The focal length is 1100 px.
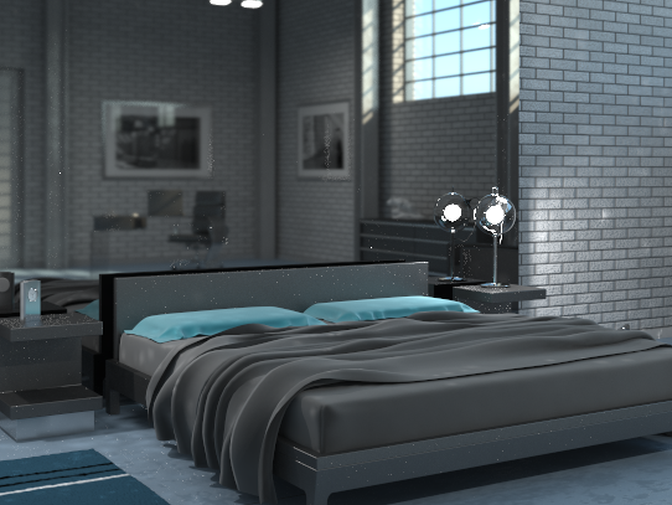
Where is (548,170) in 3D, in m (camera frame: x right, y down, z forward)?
(1.41, -0.54, 7.20)

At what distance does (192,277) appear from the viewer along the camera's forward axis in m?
5.76

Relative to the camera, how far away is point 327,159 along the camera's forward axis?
6.25 m

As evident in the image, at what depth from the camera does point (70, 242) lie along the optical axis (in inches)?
221

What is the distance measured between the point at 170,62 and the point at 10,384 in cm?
177

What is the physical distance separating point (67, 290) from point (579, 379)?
2664mm

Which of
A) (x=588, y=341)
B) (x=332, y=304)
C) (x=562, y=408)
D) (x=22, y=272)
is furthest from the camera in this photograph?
(x=332, y=304)

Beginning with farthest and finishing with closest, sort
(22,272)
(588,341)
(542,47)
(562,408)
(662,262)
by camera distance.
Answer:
1. (662,262)
2. (542,47)
3. (22,272)
4. (588,341)
5. (562,408)

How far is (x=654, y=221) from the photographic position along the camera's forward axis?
7.68 meters

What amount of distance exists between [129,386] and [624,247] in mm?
3776

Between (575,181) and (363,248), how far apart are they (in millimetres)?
1780

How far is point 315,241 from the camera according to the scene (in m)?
6.24

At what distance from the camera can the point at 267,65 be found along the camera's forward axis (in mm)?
6035

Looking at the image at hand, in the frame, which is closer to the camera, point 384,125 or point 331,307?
point 331,307

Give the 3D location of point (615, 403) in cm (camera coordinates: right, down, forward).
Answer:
(110, 60, 430)

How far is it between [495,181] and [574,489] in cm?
301

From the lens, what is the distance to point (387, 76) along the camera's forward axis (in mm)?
6395

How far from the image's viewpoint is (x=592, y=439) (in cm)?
421

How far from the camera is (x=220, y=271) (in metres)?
5.98

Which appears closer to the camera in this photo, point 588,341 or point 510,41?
point 588,341

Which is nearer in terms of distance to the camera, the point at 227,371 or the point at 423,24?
the point at 227,371

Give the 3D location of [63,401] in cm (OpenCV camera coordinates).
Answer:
(-121, 66, 514)

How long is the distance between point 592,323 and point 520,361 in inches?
35.6
